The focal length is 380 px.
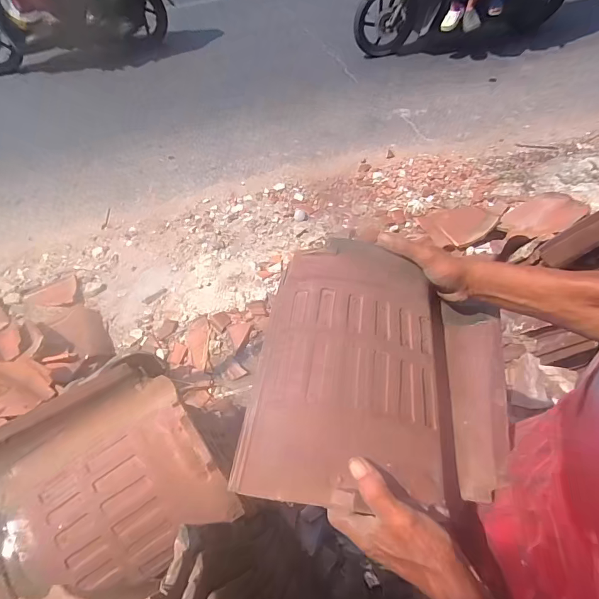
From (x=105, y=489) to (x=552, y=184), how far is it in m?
2.409

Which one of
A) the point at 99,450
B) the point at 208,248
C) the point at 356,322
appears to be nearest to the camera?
the point at 356,322

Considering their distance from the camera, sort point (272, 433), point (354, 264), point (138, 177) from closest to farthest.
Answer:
point (272, 433) < point (354, 264) < point (138, 177)

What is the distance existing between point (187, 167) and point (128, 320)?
3.858ft

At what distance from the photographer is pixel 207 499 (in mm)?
582

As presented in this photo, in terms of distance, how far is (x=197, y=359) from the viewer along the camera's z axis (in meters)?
1.493

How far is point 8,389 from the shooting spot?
1293 millimetres

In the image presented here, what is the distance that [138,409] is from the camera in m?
0.639

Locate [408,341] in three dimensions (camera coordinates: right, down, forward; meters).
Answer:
(0.132, 0.051, 0.462)

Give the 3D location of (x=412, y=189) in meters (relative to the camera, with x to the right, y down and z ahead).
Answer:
(0.636, -0.618, 2.145)

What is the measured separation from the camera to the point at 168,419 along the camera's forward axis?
61.6 centimetres

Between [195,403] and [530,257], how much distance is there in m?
1.308

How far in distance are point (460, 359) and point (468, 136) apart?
2385 mm

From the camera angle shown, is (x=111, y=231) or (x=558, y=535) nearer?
(x=558, y=535)

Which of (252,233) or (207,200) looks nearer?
(252,233)

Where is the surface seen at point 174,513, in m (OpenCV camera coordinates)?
(-0.186, 0.319, 0.568)

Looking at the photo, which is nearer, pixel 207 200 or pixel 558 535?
pixel 558 535

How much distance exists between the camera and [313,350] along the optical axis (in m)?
0.429

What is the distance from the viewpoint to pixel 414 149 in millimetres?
2395

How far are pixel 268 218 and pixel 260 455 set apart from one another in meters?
1.798

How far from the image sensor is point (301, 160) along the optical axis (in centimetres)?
236.8

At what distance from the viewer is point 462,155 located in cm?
233.3

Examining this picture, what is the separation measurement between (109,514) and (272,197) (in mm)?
1861
